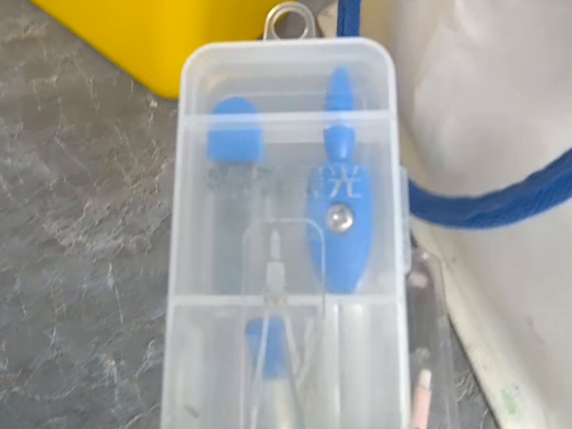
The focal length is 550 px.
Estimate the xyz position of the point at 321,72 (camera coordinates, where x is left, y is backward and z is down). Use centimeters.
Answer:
(-0.6, -9.6, -2.4)

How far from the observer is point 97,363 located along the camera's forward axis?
0.251 meters

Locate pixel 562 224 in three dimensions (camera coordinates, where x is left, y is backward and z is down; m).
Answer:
(-0.105, -0.209, 0.003)

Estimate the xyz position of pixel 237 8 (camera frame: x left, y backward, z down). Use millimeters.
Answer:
(28, -308, -113)

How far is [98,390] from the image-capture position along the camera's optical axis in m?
0.246

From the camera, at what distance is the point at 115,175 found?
0.298m

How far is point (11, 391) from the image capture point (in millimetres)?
239

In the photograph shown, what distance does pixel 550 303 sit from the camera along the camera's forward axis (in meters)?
0.232

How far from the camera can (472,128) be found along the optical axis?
0.226 m

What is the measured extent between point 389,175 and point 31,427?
205 mm

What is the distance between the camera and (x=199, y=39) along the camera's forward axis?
295 mm

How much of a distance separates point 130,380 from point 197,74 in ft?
0.610

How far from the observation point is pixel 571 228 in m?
0.207

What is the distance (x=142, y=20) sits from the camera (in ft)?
0.947
